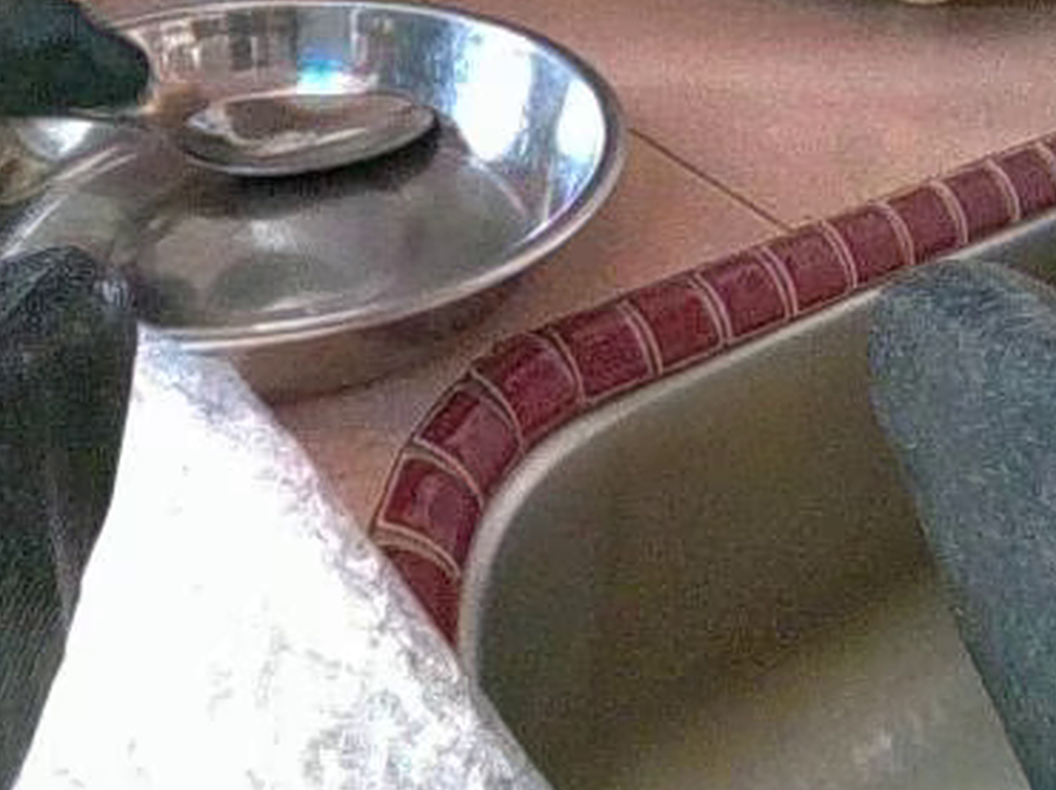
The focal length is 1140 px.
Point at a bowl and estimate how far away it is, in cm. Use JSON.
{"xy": [321, 280], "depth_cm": 25.6}
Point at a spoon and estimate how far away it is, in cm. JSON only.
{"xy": [244, 135], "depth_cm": 29.0}
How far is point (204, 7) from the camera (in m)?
0.301
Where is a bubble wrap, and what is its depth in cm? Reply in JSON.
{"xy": [269, 762], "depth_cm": 13.3}
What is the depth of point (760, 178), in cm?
28.9
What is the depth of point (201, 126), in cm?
29.1
